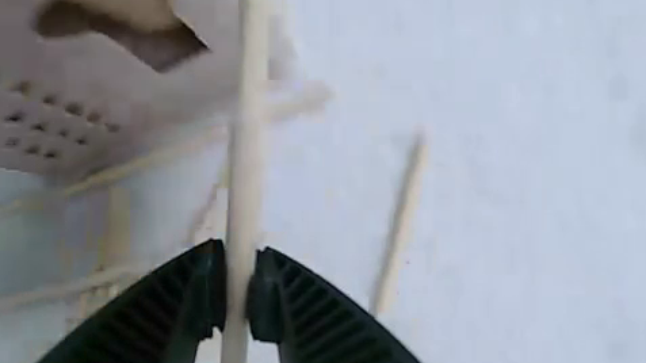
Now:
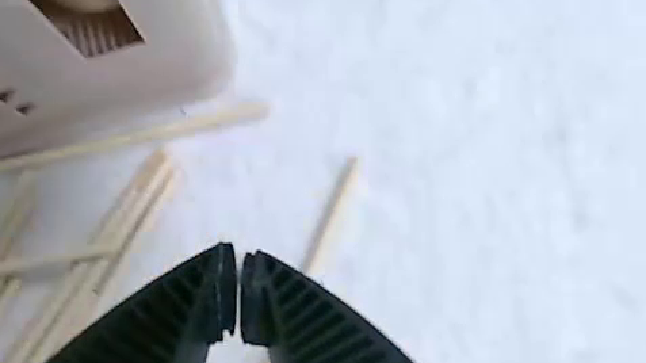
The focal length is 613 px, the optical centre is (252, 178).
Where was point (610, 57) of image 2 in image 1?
out of view
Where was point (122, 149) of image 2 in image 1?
[201, 149]
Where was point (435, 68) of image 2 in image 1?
[499, 27]
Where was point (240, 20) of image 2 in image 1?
[297, 9]
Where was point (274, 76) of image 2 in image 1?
[336, 59]
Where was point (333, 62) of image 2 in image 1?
[394, 37]
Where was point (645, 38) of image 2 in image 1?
out of view
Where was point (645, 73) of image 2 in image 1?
out of view
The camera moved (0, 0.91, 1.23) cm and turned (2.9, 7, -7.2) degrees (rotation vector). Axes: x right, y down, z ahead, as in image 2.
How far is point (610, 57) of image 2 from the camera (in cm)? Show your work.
Match in image 1: out of view, so can't triangulate
Estimated depth ≈ 27.6 cm
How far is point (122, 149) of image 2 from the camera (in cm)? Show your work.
Match in image 1: (201, 149)
Lens distortion: small
Corrected for the turn = (201, 149) rotated by (-2.9, -7, 7.2) degrees = (127, 169)
Shift in y = 169 - 149 = 20 px
Pixels from centre = 169 - 178 = -9 px
Depth = (focal length · move down - pixels from centre · move ahead) / shift = (613 · 0.91 - (-9) · 1.23) / 20 = (557.83 - (-11.07)) / 20 = 568.9 / 20 = 28.4 cm
